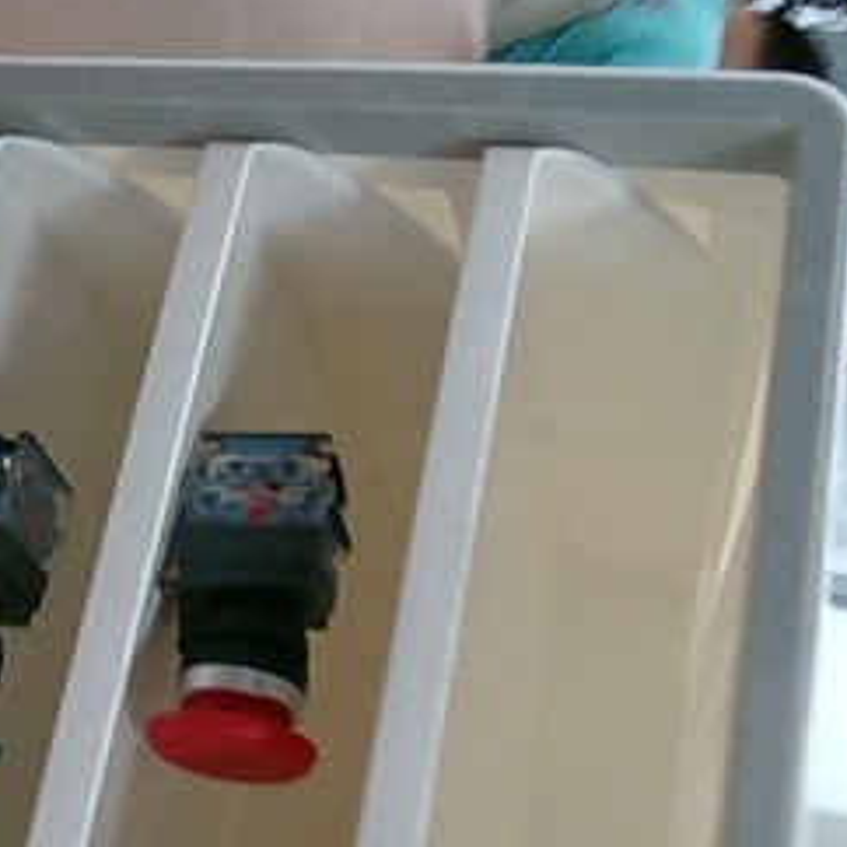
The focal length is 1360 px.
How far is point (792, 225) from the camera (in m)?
0.273
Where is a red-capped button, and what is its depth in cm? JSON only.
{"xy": [225, 729], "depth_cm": 28.7}
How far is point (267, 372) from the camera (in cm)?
34.3
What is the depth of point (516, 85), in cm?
29.4
